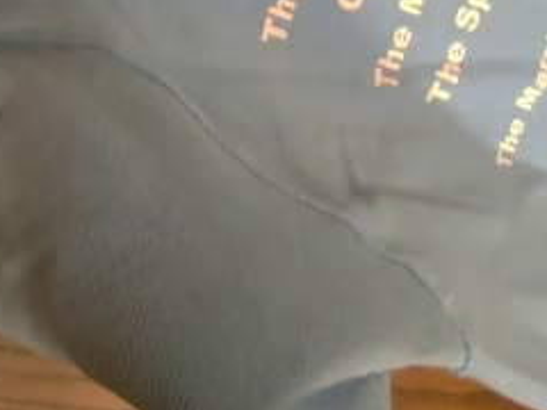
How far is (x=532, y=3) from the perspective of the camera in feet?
0.805

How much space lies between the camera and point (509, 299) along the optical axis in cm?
27.3

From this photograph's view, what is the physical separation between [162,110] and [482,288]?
0.429 ft

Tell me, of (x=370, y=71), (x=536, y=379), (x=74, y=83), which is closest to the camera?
(x=74, y=83)

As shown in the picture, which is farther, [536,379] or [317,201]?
[536,379]

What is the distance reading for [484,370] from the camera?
28.0 centimetres

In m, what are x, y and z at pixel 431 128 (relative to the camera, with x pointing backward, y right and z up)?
(-0.247, 0.051, 0.025)

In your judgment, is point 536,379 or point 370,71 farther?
point 536,379

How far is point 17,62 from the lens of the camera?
8.21 inches

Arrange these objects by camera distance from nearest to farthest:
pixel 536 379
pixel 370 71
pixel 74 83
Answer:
pixel 74 83, pixel 370 71, pixel 536 379

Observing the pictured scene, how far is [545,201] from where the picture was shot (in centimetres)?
26.5

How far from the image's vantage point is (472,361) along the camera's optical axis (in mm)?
278

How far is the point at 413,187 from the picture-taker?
0.251 meters

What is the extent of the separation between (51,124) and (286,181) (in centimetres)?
7.6

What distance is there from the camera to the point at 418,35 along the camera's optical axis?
0.238 meters

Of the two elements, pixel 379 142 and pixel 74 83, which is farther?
pixel 379 142

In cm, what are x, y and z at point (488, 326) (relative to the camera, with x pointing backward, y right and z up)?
(-27.5, 7.8, -4.4)

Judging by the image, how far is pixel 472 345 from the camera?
0.276 metres

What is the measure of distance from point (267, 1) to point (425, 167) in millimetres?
76

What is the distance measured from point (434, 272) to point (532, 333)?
0.049m

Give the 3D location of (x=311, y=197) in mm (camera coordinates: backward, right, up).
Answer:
(-244, 12, 3)

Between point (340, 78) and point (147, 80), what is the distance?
0.061 meters

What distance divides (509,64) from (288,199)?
85mm
